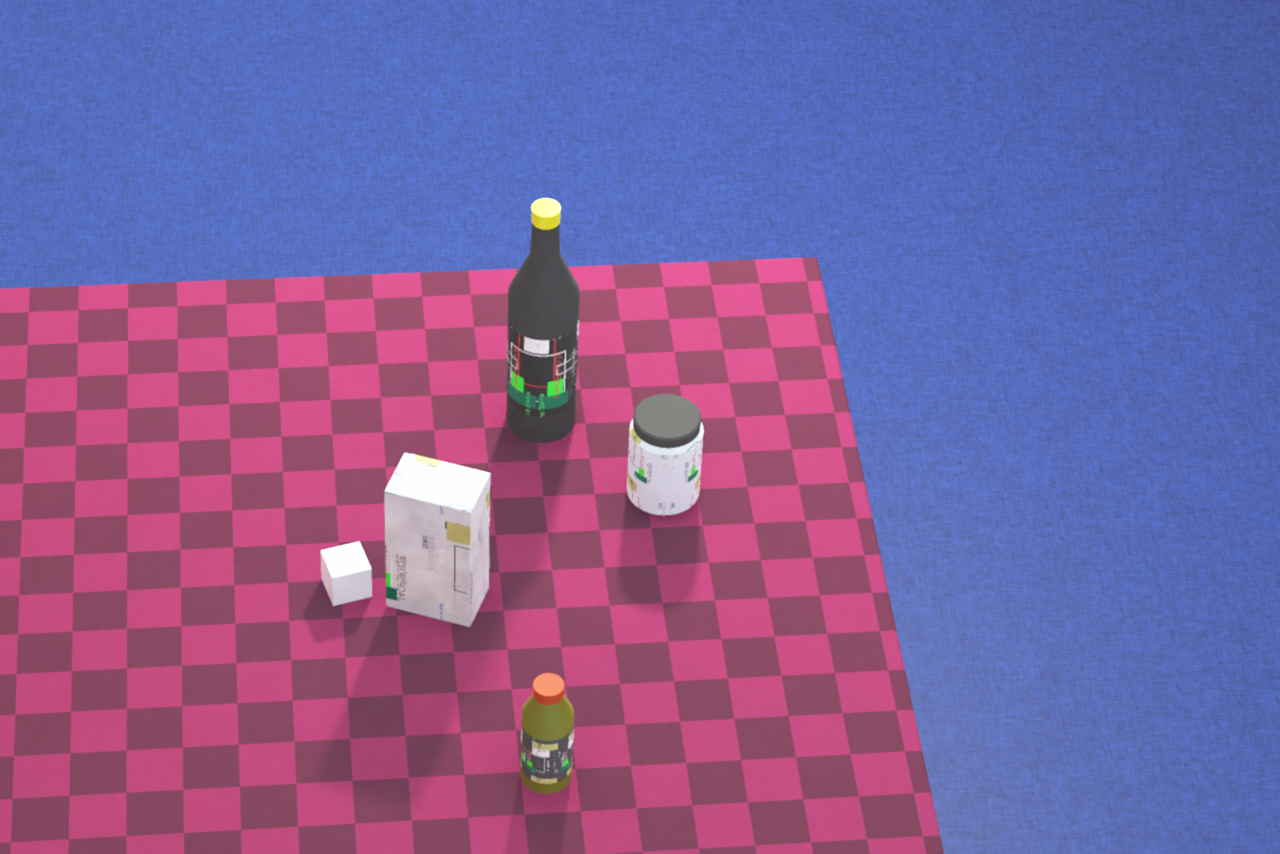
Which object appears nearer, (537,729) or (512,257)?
(537,729)

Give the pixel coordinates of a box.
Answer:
[437,539]

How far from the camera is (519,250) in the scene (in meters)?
5.20

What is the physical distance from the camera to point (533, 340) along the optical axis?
3.74m

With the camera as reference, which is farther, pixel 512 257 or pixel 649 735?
pixel 512 257

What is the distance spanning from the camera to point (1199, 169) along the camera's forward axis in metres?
5.40

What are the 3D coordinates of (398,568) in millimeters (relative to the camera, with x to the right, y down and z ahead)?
(-247, 145, 3611)

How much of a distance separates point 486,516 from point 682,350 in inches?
17.92

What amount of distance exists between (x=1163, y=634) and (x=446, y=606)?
1.39m

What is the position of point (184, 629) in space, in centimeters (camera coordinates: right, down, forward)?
(-46.7, 20.8, 362.2)

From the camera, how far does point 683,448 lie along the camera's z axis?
3.70 metres

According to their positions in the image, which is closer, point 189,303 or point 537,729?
point 537,729

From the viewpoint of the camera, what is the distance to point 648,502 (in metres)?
3.75

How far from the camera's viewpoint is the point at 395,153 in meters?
5.36

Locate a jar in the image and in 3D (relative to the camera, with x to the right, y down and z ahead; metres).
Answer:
(665, 454), at (0.027, 0.029, 3.699)

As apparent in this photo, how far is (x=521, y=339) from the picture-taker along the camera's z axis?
3749mm

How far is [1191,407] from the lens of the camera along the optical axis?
5.01m

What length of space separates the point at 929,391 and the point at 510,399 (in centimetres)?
130.9

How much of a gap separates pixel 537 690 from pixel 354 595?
329mm
